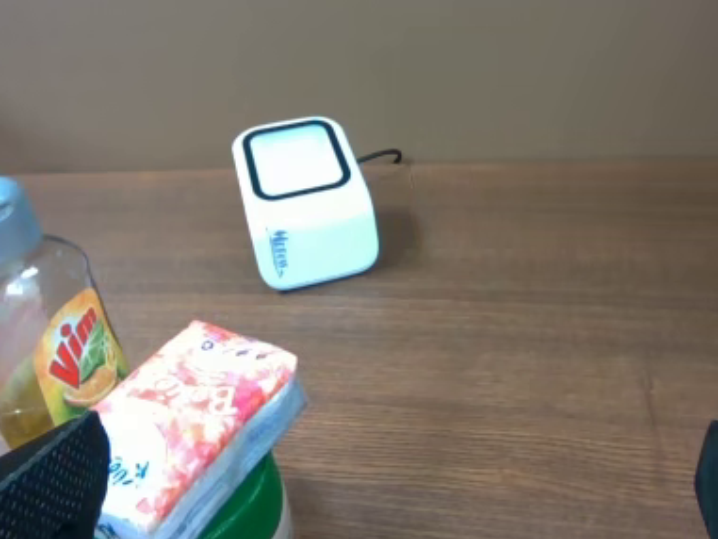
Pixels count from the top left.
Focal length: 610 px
Input: How far up or down in the gripper frame must the TCP shift to be aligned with the green tub at pixel (255, 509)? No need to be exact.
Output: Jog 9 centimetres down.
Input: Along the approach direction, how far must the gripper still advance to reach the green tub at pixel (255, 509)? No need to be exact.
Output: Around 7 centimetres forward.
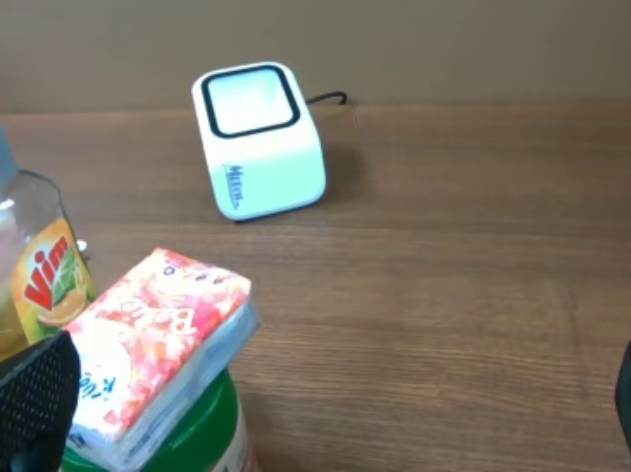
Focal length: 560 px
Input: Along the approach direction, how far must the gripper still advance to reach the tissue pack? No need to be exact.
Output: Around 7 centimetres forward.
